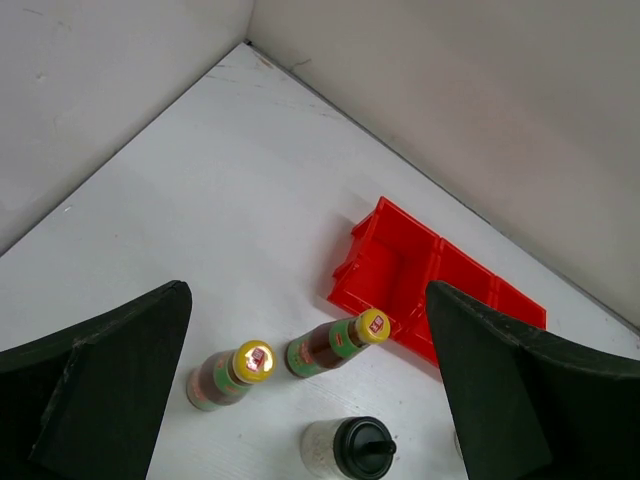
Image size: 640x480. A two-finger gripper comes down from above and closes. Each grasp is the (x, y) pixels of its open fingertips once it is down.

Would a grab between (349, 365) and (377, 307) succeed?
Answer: Yes

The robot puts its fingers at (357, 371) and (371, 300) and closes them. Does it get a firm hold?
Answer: Yes

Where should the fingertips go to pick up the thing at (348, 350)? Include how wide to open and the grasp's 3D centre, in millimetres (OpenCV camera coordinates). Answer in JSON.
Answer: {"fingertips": [[343, 309], [367, 360]], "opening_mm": 55, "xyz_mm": [33, 89, 393]}

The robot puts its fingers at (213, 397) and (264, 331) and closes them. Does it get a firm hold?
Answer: Yes

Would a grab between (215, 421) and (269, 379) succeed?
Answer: No

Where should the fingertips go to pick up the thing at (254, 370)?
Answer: [[231, 338], [261, 395]]

